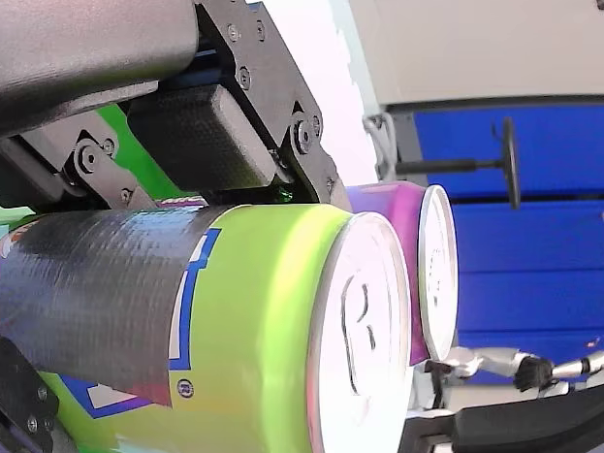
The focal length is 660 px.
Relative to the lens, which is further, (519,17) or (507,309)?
(507,309)

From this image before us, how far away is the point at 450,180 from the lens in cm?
280.5

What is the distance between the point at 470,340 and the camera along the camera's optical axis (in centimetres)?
325.2

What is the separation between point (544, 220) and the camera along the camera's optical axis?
2674 mm

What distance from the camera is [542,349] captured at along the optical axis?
122.36 inches

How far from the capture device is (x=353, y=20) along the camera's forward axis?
8.038 ft

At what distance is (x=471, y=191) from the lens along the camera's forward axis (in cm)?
279.3

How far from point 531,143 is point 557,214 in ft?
1.198

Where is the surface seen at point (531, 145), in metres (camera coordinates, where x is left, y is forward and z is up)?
(-0.946, 2.487, 0.341)

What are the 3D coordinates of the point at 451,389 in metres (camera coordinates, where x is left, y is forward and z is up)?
(-0.825, 3.389, -0.874)

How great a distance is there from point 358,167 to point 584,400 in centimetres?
83.9

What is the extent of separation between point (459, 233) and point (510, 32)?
3.319ft

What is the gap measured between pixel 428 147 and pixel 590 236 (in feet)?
2.775

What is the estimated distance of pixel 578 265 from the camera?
2731mm

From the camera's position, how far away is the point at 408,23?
2.380 meters

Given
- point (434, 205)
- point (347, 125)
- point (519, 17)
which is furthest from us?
point (519, 17)

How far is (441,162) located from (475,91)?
15.95 inches

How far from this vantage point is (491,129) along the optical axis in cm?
248.7

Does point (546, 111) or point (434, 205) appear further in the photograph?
point (546, 111)

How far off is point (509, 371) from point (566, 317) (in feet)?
2.940

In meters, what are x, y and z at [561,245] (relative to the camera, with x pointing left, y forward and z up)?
(-1.179, 2.713, -0.073)

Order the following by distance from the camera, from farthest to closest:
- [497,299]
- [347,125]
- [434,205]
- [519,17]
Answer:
[497,299], [519,17], [347,125], [434,205]
